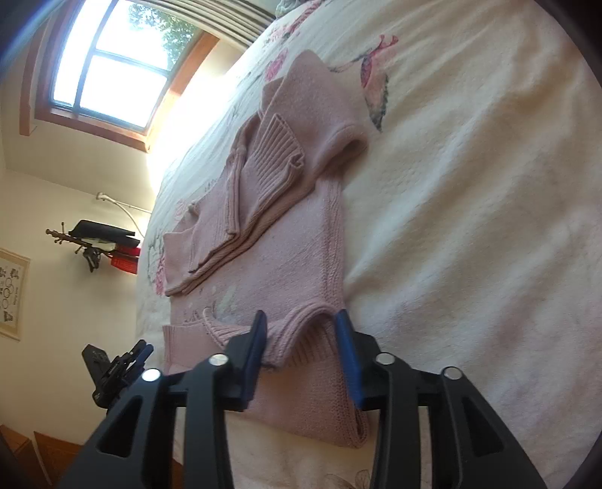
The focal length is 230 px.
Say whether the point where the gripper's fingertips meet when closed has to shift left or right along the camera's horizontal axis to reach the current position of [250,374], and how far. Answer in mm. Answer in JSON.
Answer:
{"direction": "left", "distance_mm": 21}

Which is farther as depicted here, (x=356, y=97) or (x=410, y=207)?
(x=356, y=97)

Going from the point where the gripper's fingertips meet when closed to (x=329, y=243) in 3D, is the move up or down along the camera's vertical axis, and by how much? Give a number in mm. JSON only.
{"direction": "up", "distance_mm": 46}

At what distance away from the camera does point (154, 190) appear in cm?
226.9

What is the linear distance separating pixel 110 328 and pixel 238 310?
8.282ft

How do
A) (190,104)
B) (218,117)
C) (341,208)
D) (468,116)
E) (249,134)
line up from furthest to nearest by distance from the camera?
1. (190,104)
2. (218,117)
3. (249,134)
4. (341,208)
5. (468,116)

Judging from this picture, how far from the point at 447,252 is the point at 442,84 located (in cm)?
13.2

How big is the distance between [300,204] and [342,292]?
97mm

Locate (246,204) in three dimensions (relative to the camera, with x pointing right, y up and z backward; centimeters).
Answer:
(-6.9, 6.6, -28.0)

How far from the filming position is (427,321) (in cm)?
11.1

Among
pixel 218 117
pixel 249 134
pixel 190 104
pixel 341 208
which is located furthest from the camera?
pixel 190 104

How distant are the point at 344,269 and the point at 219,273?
0.221 m

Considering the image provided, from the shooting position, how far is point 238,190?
300 millimetres

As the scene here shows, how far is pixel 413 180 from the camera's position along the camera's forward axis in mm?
130

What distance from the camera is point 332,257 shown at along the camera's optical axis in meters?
0.161

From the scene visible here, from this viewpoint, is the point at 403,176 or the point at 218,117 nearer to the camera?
the point at 403,176

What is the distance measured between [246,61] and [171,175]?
1.868 feet

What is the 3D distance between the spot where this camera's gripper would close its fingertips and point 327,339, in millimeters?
29

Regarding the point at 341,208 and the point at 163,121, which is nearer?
the point at 341,208

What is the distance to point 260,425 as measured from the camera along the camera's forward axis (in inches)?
7.84

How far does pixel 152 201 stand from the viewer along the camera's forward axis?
7.828 feet

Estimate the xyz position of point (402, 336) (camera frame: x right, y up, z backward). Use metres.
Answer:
(0.059, -0.046, -0.120)

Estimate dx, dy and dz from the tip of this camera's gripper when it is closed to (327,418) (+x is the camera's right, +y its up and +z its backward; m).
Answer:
(0.017, -0.074, 0.000)

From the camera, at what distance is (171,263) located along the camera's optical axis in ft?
1.527

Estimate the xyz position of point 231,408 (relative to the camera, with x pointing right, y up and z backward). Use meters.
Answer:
(-0.024, -0.053, -0.065)

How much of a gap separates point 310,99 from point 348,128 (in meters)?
0.069

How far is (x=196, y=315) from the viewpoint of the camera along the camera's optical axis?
35.6 centimetres
